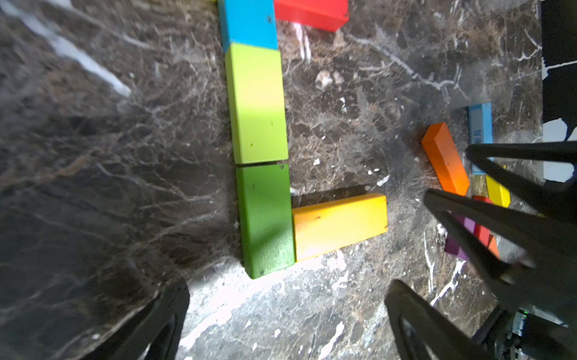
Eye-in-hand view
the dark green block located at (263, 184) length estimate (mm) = 59
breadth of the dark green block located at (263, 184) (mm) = 31
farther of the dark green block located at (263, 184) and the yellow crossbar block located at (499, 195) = yellow crossbar block
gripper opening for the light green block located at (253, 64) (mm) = 32
